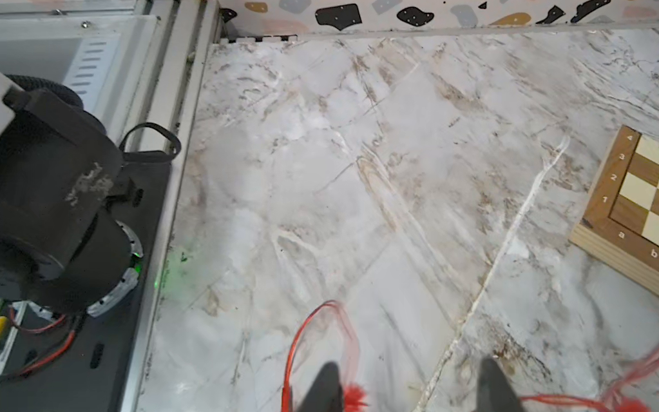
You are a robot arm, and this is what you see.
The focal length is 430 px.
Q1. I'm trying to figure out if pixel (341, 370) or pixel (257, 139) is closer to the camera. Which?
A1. pixel (341, 370)

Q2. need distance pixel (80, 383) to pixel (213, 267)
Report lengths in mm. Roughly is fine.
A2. around 97 millimeters

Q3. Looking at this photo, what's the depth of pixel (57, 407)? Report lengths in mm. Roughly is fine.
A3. around 320 millimeters

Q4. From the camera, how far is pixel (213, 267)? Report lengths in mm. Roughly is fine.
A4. around 364 millimeters

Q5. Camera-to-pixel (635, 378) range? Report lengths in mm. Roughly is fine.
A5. around 292 millimeters

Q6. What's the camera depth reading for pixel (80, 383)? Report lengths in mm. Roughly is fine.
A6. around 325 millimeters

